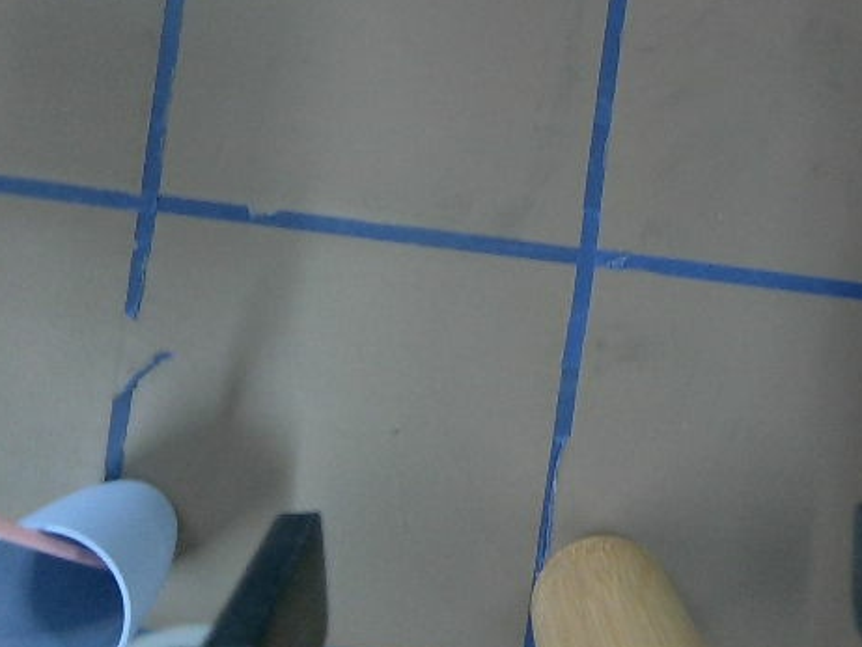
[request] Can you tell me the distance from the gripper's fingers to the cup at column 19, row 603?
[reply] 387 mm
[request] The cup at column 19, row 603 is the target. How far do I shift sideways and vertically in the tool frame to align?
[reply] 255 mm to the left, 160 mm down
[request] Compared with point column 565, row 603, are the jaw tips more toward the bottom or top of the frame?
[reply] top
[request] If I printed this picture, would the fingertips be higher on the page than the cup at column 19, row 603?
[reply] yes
